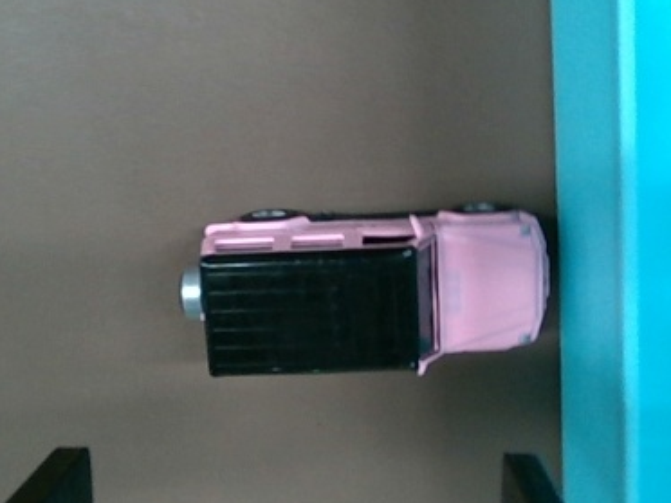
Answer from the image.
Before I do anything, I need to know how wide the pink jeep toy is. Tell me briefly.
I'd say 1.9 inches.

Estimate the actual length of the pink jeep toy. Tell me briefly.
About 4.7 inches.

